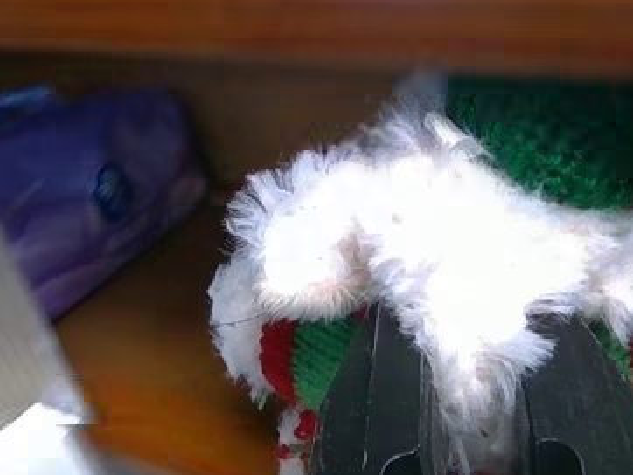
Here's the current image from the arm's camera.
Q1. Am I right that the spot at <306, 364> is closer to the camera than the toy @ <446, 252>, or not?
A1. No

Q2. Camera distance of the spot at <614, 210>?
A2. Roughly 9.4 centimetres.

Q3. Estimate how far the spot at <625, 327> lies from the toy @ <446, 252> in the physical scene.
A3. That's roughly 3.0 centimetres.

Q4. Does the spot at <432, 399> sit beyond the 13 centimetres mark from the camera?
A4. No

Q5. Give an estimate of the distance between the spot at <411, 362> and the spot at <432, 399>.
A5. Somewhere around 0.5 centimetres.

